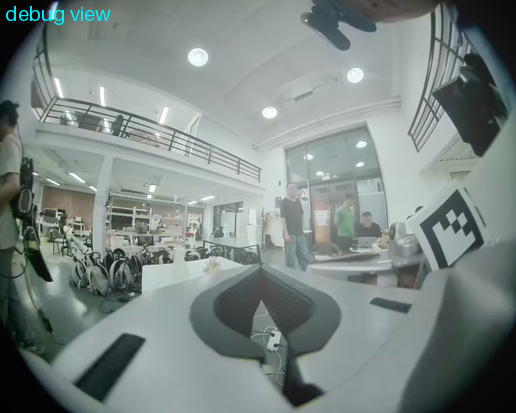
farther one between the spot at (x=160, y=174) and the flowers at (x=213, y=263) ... the spot at (x=160, y=174)
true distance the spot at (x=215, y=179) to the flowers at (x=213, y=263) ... 345 cm
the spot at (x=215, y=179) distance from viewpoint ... 379 cm
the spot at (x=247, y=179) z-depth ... 483 cm
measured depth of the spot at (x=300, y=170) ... 486 cm
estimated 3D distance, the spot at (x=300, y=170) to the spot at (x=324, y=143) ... 150 cm
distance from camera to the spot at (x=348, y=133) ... 375 cm
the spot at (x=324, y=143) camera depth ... 434 cm
